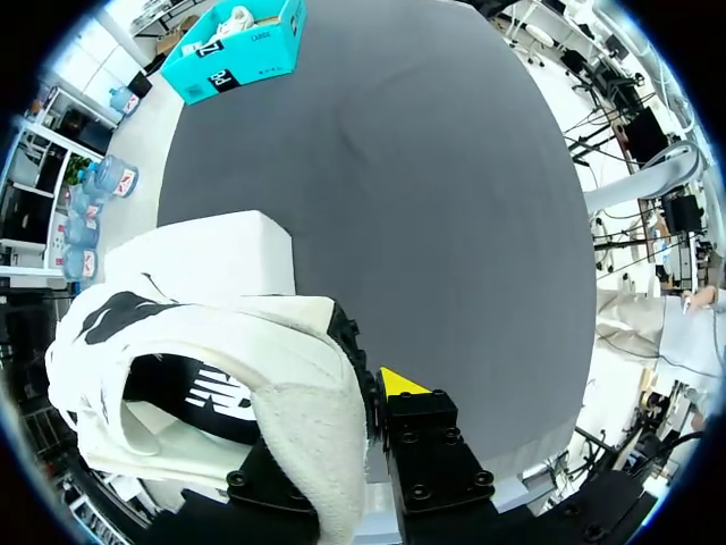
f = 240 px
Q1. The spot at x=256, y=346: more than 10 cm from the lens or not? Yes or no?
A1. no

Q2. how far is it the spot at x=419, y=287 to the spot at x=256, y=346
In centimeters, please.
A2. around 32 cm

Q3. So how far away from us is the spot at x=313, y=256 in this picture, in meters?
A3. around 0.36 m

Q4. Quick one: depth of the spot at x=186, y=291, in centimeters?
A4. around 22 cm

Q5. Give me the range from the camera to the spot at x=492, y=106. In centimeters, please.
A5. around 37 cm

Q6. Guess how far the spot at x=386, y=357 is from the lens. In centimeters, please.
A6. around 36 cm

